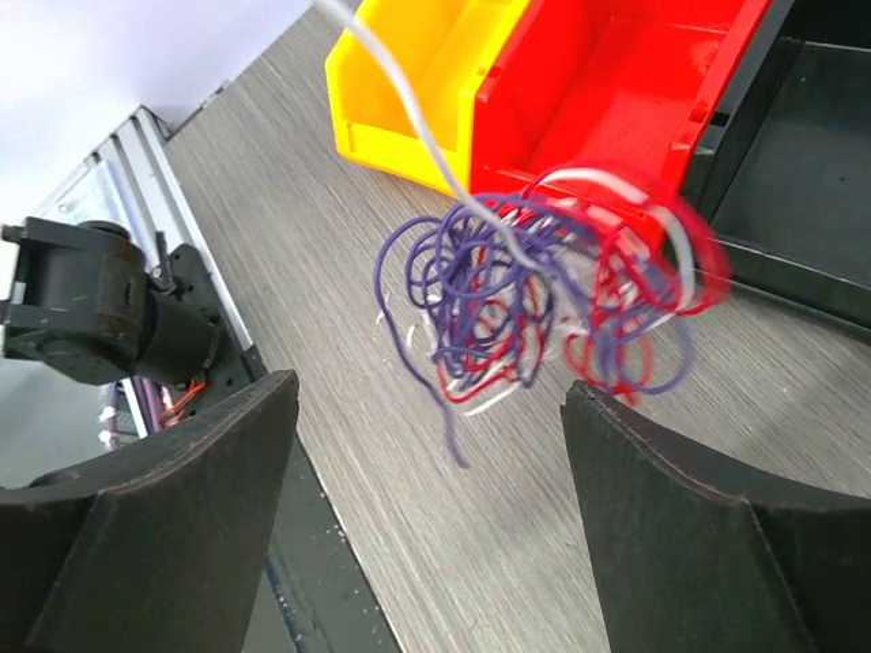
In screen terms, is the black tray at pixel (779, 177) up or down from the yellow bin at pixel (445, 44)? Down.
which way should the gripper go, right or left, to give the black tray at pixel (779, 177) more room? Left.
In relation to the yellow bin at pixel (445, 44), is the black tray at pixel (779, 177) right or left in the image? Right.
